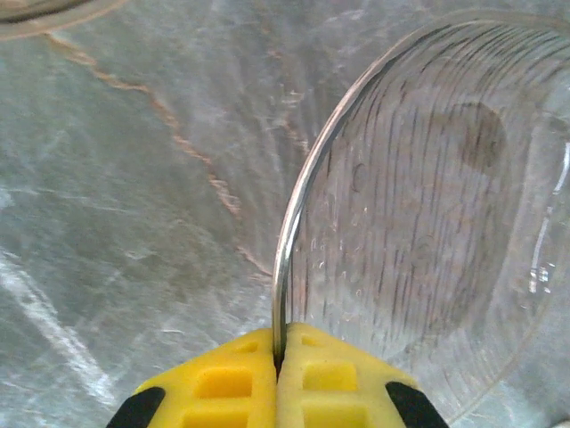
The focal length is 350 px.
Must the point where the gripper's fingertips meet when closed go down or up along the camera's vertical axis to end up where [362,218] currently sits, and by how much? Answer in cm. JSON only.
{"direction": "up", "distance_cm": 3.4}

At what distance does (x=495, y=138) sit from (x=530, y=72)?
0.027 meters

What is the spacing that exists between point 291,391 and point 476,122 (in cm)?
11.7

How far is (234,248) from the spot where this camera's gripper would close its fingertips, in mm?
31

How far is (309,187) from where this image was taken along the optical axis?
10.9 centimetres

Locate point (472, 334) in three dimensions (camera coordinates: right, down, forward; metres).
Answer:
(0.092, 0.058, 0.167)

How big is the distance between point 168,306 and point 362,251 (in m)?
0.067

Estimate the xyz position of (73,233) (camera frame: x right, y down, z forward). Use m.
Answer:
(-0.052, 0.005, 0.087)

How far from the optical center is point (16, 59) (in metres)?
0.073

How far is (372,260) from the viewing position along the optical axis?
129 millimetres

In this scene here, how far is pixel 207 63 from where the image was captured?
0.087 meters

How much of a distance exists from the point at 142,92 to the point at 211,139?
0.78 inches

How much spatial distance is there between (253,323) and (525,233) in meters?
0.131

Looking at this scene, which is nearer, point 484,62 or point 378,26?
point 378,26

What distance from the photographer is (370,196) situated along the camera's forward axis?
4.69 inches

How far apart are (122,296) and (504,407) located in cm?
22.1

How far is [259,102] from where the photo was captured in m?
0.095

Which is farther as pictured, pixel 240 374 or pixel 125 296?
pixel 125 296

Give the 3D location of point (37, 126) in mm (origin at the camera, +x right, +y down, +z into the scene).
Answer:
(-54, -20, 78)

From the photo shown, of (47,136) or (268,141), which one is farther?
(268,141)

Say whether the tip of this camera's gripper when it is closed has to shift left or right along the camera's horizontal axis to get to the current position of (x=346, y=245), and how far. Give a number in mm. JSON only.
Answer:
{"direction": "right", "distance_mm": 21}

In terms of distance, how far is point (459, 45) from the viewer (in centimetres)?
11.5

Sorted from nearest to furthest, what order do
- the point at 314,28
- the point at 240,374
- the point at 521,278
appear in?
the point at 240,374, the point at 314,28, the point at 521,278

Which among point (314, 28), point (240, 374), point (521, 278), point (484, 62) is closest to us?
point (240, 374)

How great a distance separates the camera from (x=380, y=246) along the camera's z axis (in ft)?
0.420

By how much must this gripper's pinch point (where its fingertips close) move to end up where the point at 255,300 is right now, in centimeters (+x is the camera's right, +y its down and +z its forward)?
(-1.0, -0.7, 2.0)

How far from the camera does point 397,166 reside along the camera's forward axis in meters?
0.120
